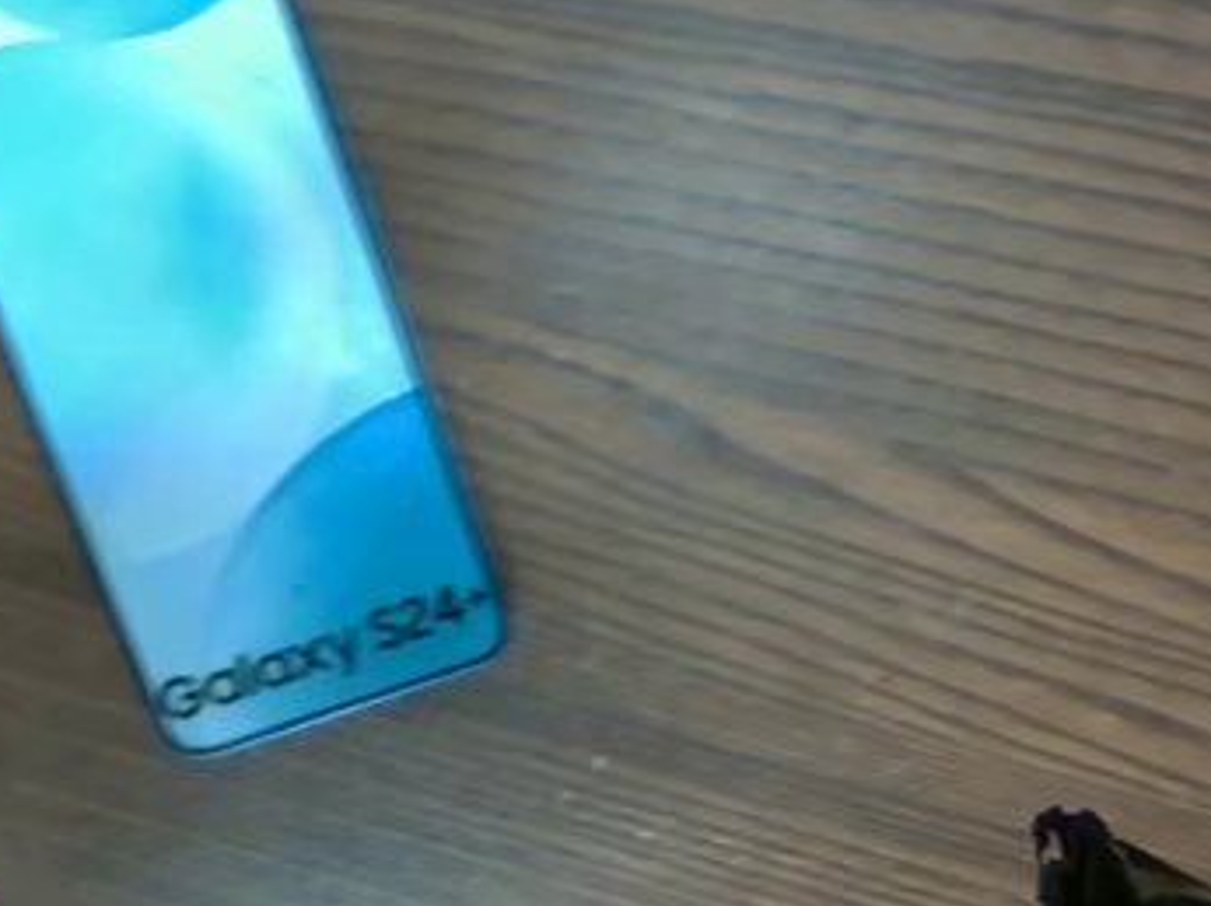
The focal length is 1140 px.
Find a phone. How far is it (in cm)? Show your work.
Position in the image: (99, 61)
Edges: (21, 391), (382, 256)
Size in the image = sqrt((382 - 21)^2 + (391 - 256)^2) = 385 px
Physical size ≈ 7.4 cm
Distance from the camera = focal length * physical size / size in the image = 1140 * 7.4 / 385 = 21.9 cm
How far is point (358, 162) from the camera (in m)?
0.224
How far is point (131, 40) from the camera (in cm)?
21.0
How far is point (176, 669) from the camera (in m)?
0.228
